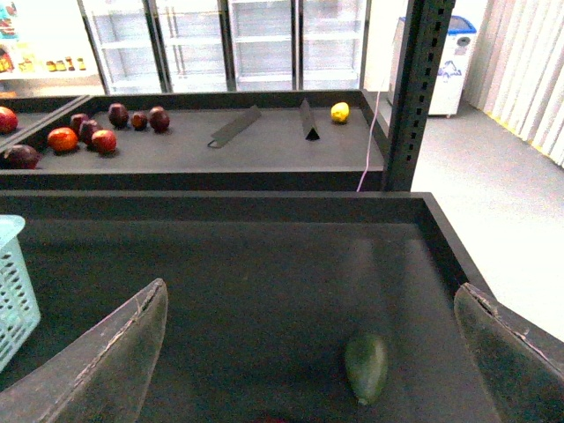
1. Looking at the avocado, how wide is it in cm?
roughly 6 cm
2. If you measured the avocado with a tape, what would you get along its longest side in cm?
I'd say 9 cm.
3. Checking: how far is the avocado from my camera right now in cm?
It's 46 cm away.
